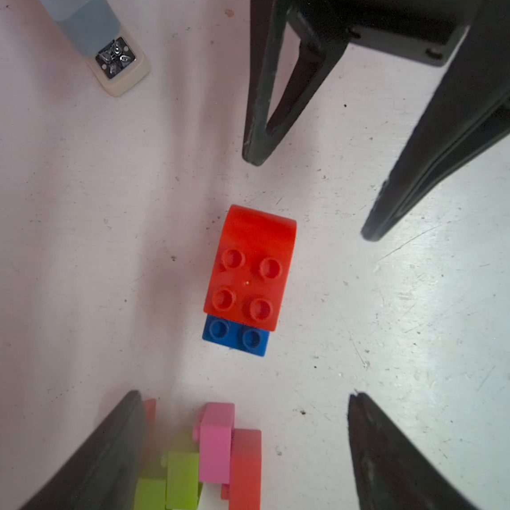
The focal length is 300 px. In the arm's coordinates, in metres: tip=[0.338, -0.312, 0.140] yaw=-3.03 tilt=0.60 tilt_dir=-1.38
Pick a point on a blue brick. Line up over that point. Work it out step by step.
Blue brick: at (228, 334)
Where the gripper would land: (251, 336)
Error right in the picture ≈ -0.007 m
Error up in the picture ≈ 0.015 m
Picture right, in the arm's axes = (cos(yaw), sin(yaw)) = (cos(-3.03), sin(-3.03)) = (-0.994, -0.111)
Picture up, in the arm's axes = (-sin(yaw), cos(yaw)) = (0.111, -0.994)
Move = error right · picture right + error up · picture up = -0.007 · (-0.994, -0.111) + 0.015 · (0.111, -0.994) = (0.009, -0.014) m
New position = tip + move = (0.338, -0.312) + (0.009, -0.014) = (0.347, -0.326) m
Length of the move = √(0.009² + (-0.014)²) = 0.017 m
Lined up to begin with (within 0.02 m)? 0.017 < 0.02, so yes
